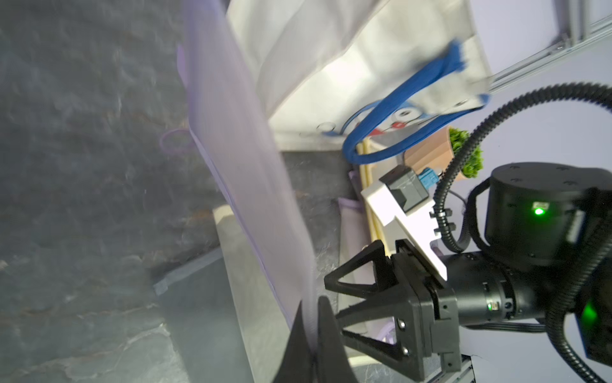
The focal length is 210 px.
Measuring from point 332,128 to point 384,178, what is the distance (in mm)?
125

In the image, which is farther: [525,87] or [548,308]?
[525,87]

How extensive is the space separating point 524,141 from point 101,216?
0.874 metres

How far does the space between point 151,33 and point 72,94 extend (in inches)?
4.32

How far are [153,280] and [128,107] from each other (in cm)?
16.2

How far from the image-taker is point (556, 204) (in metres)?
0.133

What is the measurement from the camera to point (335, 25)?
167 millimetres

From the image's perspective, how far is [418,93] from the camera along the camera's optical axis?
0.206m

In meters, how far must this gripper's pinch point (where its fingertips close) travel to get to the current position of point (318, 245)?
0.243

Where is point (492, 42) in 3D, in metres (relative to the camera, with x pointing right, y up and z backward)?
(0.468, 0.345, -0.538)

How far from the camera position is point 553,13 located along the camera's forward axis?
0.475m

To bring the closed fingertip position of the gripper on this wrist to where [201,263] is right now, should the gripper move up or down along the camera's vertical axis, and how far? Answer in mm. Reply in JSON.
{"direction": "down", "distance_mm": 24}

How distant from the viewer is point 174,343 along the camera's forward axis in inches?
7.74

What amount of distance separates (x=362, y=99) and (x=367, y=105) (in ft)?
0.044

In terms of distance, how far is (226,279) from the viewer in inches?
9.33

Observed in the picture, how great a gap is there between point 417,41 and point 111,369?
1.105ft

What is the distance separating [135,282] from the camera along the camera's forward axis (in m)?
0.189

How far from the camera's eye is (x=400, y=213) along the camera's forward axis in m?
0.173

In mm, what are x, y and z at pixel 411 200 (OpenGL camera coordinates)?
(86, -9, -175)

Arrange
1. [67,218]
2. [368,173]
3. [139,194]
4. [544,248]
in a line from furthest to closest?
[368,173] → [139,194] → [67,218] → [544,248]

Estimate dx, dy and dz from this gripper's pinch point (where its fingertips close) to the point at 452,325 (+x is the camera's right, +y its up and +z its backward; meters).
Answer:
(0.101, -0.039, -0.054)

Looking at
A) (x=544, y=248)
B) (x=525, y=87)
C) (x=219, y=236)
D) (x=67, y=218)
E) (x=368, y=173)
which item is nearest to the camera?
(x=544, y=248)

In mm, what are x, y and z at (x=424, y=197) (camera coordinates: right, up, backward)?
(97, -7, -178)

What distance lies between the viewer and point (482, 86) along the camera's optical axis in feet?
0.669

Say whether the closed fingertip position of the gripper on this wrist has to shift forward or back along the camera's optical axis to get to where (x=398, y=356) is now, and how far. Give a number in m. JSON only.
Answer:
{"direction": "forward", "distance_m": 0.061}

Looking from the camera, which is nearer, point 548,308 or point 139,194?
point 548,308

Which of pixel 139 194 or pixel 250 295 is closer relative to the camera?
pixel 139 194
